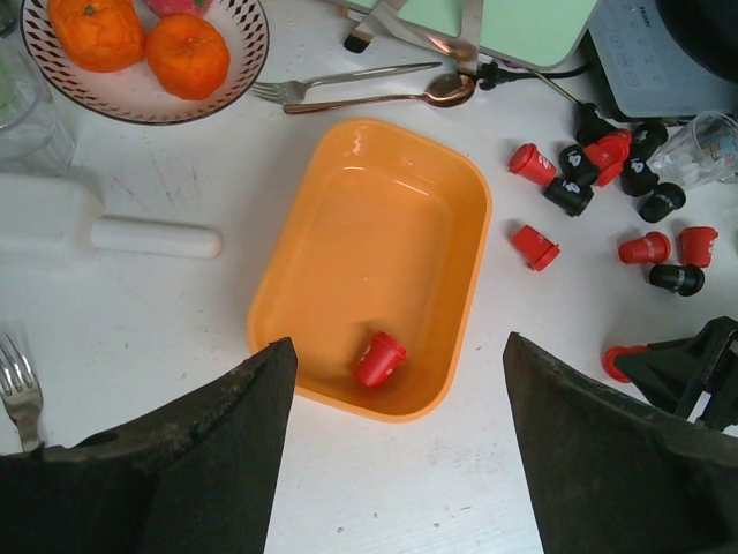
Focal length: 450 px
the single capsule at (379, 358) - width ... 2.9 centimeters
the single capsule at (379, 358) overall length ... 4.6 centimeters
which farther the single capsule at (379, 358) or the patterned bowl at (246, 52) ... the patterned bowl
